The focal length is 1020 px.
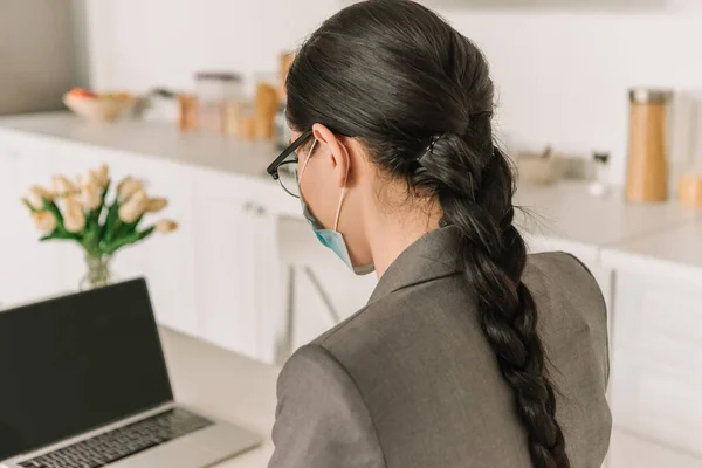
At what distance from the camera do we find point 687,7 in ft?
8.82

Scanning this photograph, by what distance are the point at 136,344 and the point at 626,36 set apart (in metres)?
1.78

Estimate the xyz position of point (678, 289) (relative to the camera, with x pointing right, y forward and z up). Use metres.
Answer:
(0.71, 2.20, -0.12)

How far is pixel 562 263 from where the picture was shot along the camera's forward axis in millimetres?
1244

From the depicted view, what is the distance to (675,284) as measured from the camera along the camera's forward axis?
2.20 m

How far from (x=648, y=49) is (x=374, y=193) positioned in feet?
6.20

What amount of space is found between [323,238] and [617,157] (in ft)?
5.93

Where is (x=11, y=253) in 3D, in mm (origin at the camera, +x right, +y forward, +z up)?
(-1430, 4281, -81)

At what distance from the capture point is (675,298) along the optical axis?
221 centimetres

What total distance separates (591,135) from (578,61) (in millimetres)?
218

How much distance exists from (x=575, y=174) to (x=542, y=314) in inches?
78.2

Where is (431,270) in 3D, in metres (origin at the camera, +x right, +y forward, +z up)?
(0.09, 1.08, -0.04)

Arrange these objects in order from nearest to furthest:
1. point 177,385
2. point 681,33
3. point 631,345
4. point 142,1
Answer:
1. point 177,385
2. point 631,345
3. point 681,33
4. point 142,1

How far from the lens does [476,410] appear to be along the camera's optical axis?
3.30 ft

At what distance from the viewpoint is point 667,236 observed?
2404 mm

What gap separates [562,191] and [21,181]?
228 centimetres

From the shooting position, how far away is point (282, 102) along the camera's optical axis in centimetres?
375

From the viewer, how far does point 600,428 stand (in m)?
1.19

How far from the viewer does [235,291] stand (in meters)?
3.39

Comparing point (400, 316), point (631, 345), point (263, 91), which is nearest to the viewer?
point (400, 316)

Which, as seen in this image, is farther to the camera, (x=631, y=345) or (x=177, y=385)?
(x=631, y=345)

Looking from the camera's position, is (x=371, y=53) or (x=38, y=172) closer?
(x=371, y=53)
